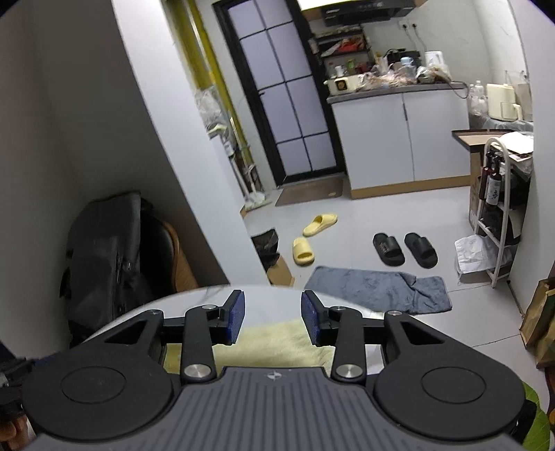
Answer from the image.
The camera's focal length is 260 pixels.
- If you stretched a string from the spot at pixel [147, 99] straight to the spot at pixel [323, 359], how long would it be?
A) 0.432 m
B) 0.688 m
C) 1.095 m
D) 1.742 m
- B) 0.688 m
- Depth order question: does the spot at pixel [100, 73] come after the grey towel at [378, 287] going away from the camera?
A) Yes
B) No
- B) No
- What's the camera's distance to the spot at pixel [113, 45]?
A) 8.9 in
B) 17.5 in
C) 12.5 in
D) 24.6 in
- B) 17.5 in
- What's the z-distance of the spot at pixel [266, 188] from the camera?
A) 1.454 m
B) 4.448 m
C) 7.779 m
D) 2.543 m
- D) 2.543 m
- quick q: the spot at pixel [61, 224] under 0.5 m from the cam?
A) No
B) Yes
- A) No
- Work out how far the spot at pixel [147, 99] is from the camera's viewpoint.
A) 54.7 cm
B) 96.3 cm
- A) 54.7 cm
